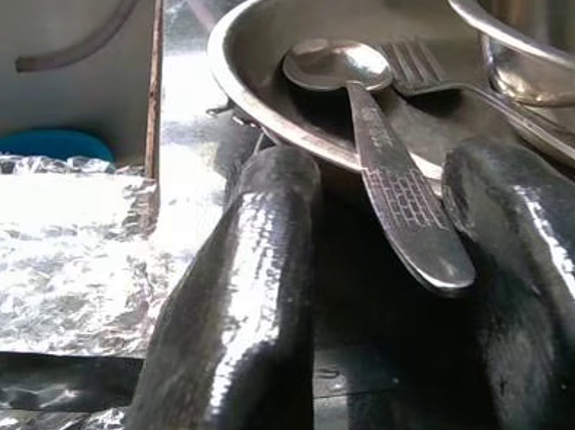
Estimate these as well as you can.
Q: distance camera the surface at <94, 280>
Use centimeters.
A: 13 cm
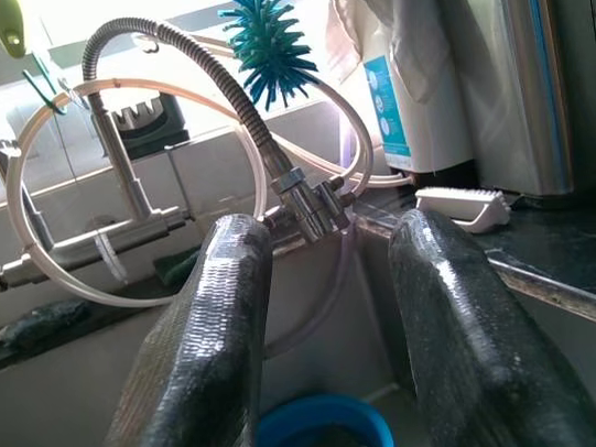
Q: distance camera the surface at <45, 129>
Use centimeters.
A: 41 cm
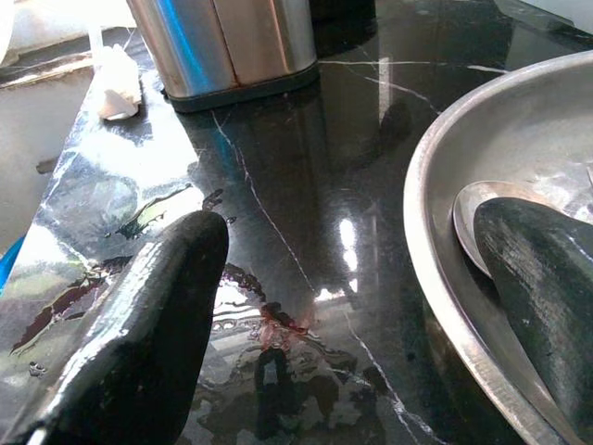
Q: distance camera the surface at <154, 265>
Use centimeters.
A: 7 cm
